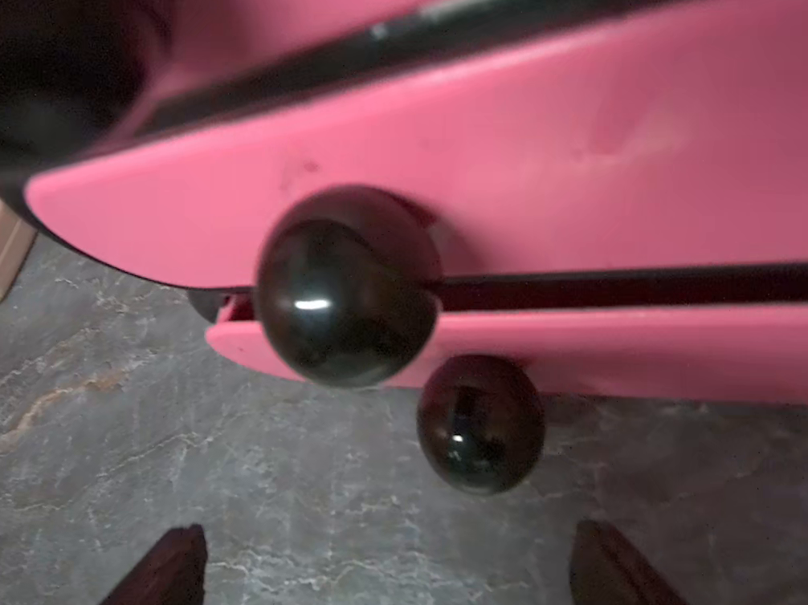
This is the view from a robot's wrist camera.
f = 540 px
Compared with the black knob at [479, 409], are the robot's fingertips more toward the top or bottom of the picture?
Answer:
bottom
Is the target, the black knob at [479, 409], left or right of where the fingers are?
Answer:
right
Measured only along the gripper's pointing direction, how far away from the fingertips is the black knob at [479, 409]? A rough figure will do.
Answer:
roughly 0.03 meters
